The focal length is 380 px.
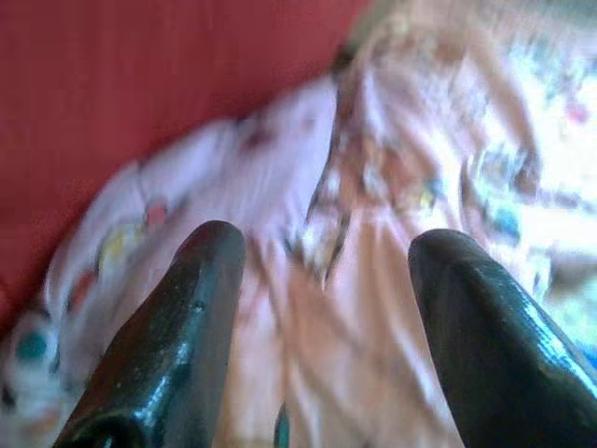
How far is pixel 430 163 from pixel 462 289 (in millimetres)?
480

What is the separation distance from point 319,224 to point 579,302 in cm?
33.3

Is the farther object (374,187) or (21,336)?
(374,187)

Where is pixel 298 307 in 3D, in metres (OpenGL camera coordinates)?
(0.001, -0.074, -0.327)

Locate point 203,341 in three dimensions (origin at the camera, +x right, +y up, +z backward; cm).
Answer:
(-1.6, -2.0, -6.3)

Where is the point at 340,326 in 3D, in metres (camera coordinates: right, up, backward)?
(0.036, -0.086, -0.312)

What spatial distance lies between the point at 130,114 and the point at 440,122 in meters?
0.485

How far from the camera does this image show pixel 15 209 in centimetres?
24.7

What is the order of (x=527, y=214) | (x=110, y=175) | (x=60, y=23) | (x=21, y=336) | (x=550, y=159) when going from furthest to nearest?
(x=550, y=159) > (x=527, y=214) > (x=110, y=175) > (x=21, y=336) > (x=60, y=23)

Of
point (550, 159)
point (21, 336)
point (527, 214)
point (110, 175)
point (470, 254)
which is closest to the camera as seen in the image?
point (470, 254)

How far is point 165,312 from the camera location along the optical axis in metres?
0.063

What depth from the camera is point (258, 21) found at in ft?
1.128

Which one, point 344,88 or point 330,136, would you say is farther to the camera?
point 344,88

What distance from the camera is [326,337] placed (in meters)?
0.312

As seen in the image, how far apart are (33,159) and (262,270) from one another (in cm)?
19.5

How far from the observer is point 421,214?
36.7cm

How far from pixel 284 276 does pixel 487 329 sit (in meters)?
0.284

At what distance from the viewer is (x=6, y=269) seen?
0.932 ft

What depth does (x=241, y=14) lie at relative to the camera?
1.027ft

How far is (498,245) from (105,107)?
15.36 inches

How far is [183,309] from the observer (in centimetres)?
6.3

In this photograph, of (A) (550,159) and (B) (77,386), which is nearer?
(B) (77,386)

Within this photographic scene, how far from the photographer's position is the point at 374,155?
1.685 feet
